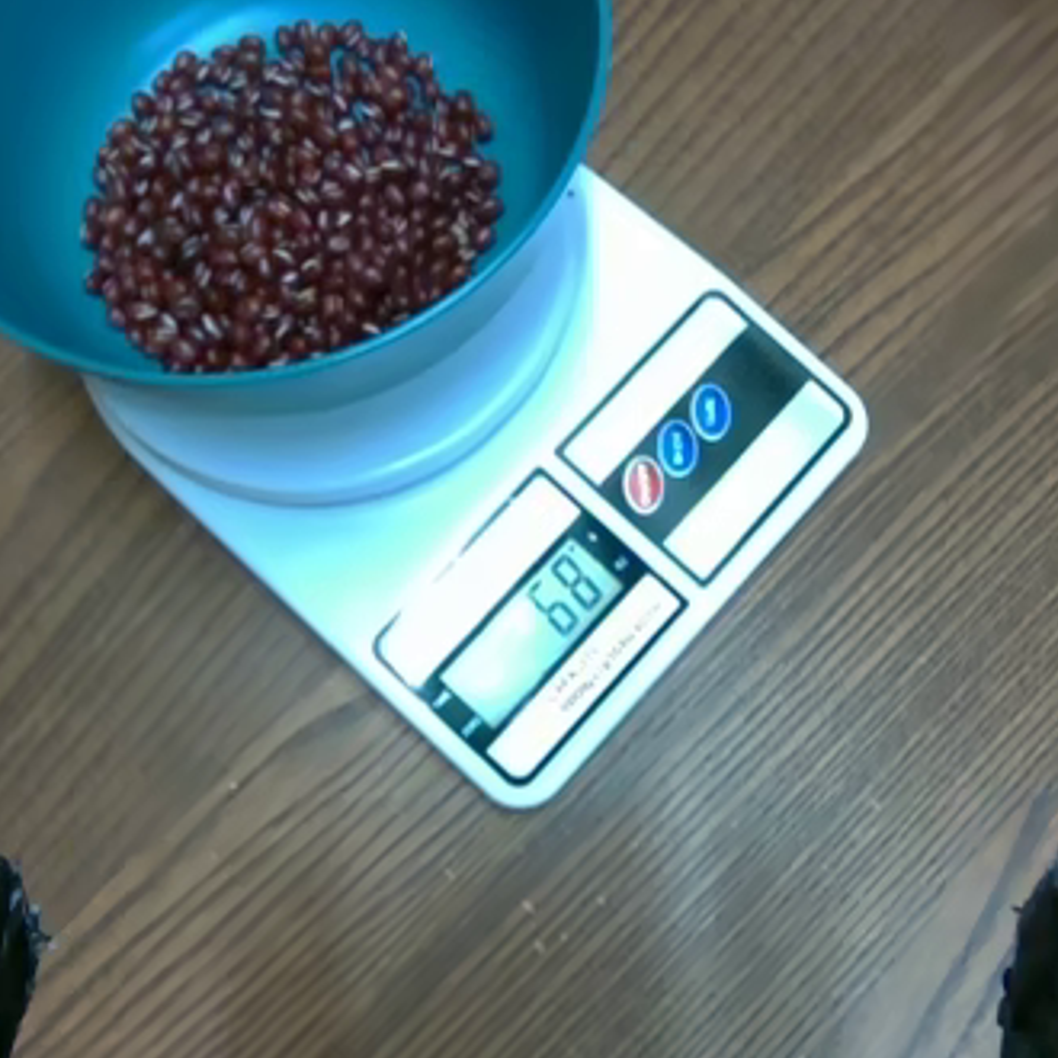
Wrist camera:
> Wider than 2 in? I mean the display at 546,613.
Nope.
